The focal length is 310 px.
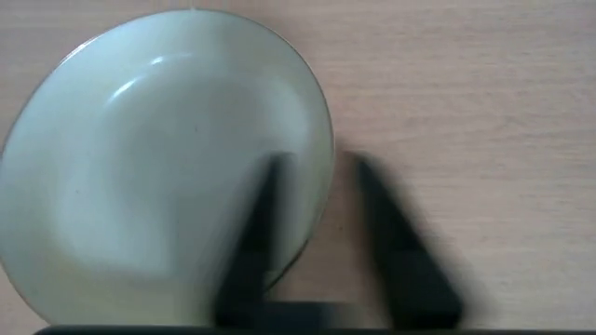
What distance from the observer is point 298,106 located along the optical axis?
0.145 meters

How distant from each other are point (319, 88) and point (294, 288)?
0.086 meters

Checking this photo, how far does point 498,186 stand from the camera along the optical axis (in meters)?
0.128

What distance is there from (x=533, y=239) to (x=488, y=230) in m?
0.017

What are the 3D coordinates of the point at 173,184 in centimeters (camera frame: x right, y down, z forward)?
(-6.0, 0.9, 15.0)

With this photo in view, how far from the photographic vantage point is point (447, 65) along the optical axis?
153mm

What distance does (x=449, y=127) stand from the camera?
5.53 inches

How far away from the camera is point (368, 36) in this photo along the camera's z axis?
16.5cm

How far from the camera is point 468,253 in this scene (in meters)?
0.120

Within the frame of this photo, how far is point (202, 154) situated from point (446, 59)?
0.133 meters

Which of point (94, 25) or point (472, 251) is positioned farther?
point (94, 25)

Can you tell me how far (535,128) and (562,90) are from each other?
0.086 ft

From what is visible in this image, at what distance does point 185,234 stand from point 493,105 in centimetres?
15.7

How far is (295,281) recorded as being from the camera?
0.123 metres

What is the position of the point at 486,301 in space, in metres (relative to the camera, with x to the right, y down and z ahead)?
(0.072, 0.051, 0.114)

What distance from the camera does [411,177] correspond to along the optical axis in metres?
0.134

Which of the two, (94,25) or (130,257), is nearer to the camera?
(130,257)

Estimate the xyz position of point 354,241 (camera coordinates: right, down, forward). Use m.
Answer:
(0.024, 0.031, 0.127)

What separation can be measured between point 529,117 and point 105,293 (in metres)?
0.205

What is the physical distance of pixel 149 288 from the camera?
0.446ft
